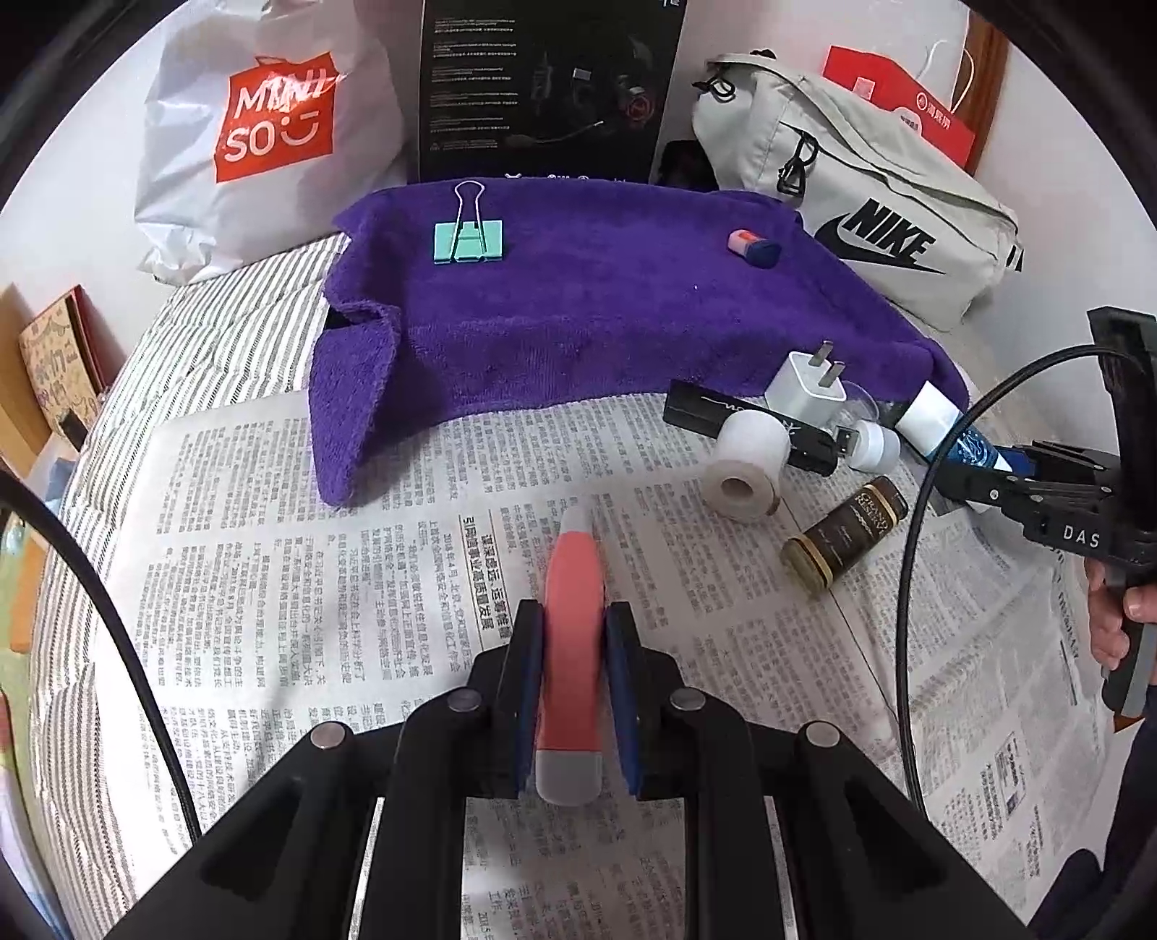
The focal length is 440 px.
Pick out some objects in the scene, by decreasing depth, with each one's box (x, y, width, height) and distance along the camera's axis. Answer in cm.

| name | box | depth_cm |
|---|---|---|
| purple towel | [309, 178, 658, 327] | 22.6 |
| green binder clip | [433, 180, 70, 84] | 22.6 |
| white power adapter | [765, 341, 82, 87] | 16.5 |
| white tape roll | [701, 410, 89, 112] | 15.0 |
| dark brown bottle | [781, 476, 127, 119] | 13.8 |

